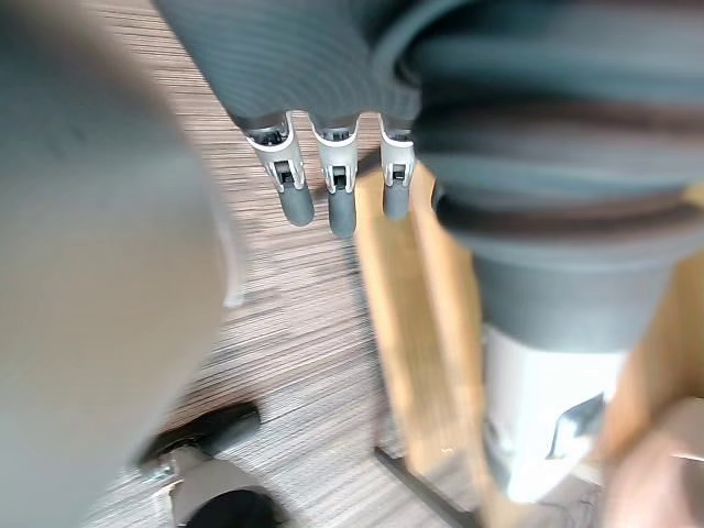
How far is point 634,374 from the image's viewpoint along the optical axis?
0.918 ft

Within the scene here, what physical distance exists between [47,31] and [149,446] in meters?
0.541

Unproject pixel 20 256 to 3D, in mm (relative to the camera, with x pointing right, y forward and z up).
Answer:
(-104, 101, 5)

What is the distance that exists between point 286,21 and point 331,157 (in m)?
0.085

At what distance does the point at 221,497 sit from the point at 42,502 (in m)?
0.263

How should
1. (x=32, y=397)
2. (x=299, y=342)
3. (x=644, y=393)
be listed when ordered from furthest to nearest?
(x=299, y=342)
(x=644, y=393)
(x=32, y=397)

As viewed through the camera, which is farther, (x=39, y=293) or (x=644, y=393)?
(x=644, y=393)

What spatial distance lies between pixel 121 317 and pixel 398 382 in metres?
0.527

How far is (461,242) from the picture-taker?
2.43 inches

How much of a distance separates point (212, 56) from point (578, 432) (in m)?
0.101

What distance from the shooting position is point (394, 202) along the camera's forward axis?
0.521 feet

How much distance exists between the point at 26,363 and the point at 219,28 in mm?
116

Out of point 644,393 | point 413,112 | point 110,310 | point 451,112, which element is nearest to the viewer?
point 451,112

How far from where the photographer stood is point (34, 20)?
0.375ft

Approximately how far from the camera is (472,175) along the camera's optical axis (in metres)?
0.051

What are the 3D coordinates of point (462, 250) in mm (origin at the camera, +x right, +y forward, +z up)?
(123, 405, 28)

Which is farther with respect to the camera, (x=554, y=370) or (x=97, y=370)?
(x=97, y=370)

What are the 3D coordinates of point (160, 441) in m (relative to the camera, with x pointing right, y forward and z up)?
(-0.301, 0.495, -0.252)

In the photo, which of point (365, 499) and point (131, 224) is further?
point (365, 499)

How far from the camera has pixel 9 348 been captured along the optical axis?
3.89 inches

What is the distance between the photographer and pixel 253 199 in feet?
1.847

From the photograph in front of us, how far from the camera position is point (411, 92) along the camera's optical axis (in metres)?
0.065

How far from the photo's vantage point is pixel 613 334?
0.054 meters
